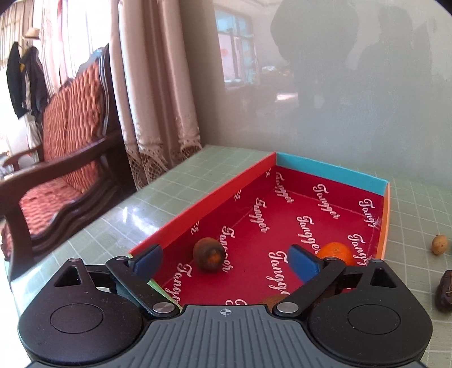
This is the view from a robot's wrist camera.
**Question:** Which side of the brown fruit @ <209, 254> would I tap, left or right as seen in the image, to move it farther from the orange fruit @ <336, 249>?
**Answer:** Right.

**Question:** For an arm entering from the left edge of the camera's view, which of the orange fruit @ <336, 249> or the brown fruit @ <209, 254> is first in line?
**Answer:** The brown fruit.

